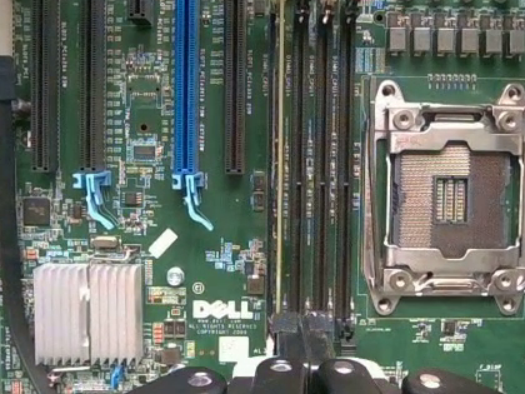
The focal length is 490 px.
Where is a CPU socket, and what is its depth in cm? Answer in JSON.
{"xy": [449, 168], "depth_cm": 21.6}
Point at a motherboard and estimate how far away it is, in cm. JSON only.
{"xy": [280, 68], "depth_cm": 19.0}
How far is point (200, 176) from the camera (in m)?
0.213
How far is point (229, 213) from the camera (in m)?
0.218
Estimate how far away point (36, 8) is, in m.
0.208
